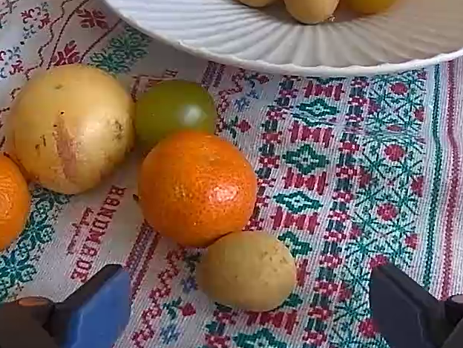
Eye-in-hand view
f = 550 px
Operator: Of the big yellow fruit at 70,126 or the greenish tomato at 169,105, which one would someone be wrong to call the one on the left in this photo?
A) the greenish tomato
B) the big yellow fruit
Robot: A) the greenish tomato
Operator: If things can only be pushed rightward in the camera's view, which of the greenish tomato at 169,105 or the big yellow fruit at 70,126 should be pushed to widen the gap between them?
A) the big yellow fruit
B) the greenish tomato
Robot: B) the greenish tomato
